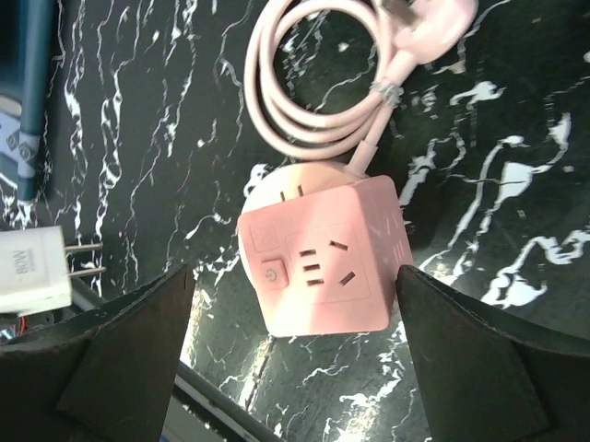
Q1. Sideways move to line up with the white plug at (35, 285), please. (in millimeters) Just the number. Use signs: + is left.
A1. +106

